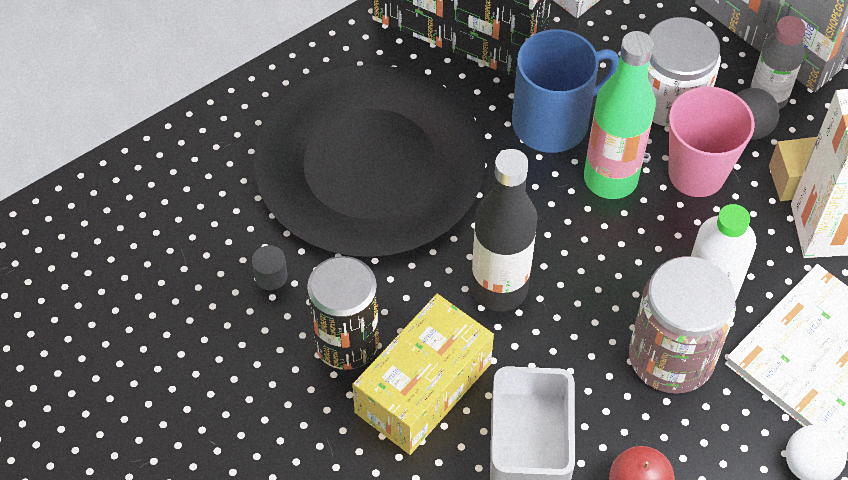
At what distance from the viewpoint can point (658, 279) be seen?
143.7cm

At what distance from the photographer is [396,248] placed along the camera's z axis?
1.592 metres

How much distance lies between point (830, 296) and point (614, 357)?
23.5 centimetres

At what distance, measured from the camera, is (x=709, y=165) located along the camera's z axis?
1575mm

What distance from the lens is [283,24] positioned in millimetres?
2870

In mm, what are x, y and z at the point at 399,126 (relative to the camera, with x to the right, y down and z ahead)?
(-27, -126, 1687)

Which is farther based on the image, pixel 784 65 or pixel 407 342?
pixel 784 65

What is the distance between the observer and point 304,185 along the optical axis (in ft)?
5.392

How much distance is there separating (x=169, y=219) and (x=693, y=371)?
0.577 m

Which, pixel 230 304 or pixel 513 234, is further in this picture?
pixel 230 304

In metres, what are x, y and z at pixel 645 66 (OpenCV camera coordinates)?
(0.216, -0.169, 1.474)

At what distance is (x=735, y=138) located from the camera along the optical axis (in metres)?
1.620

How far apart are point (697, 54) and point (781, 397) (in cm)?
37.9

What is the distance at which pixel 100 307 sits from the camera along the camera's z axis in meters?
1.570

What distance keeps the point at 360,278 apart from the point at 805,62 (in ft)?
1.958

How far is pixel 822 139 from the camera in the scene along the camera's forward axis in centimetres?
151.6

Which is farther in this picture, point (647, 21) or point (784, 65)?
point (647, 21)
